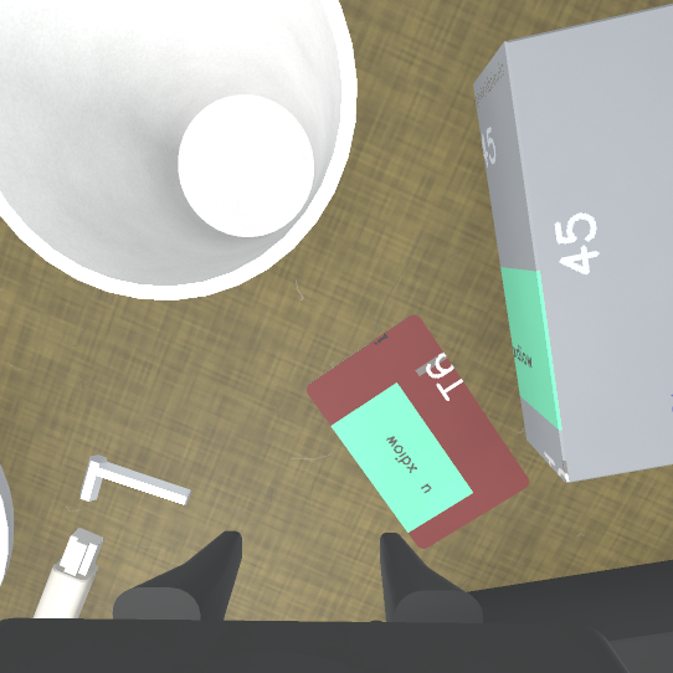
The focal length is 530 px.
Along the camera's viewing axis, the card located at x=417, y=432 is 21.3 centimetres out.
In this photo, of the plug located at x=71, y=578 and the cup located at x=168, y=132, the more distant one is the plug.
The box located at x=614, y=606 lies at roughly 19.9 centimetres from the camera.
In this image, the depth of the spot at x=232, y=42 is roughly 15.5 centimetres.
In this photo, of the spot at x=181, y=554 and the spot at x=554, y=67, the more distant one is the spot at x=181, y=554.
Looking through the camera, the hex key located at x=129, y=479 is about 21.4 centimetres away.
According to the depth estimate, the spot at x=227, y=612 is 23.0 centimetres from the camera.
